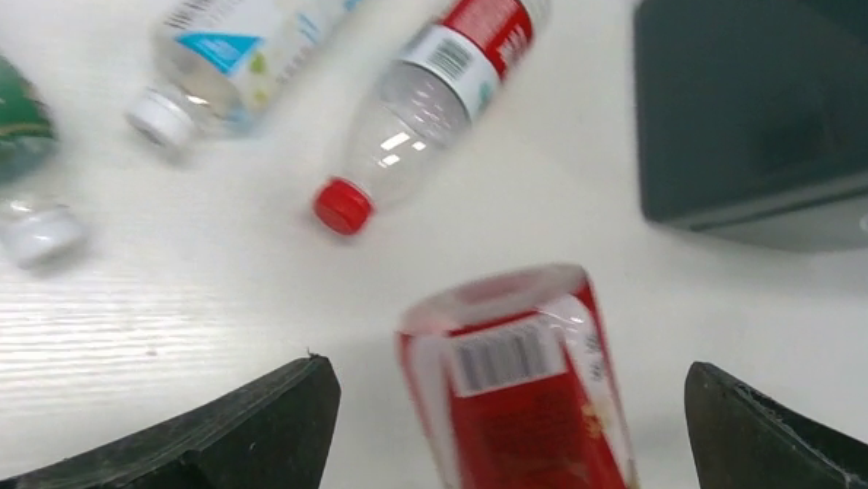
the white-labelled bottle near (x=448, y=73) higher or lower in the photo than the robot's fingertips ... higher
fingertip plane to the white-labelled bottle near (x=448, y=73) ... 26 cm
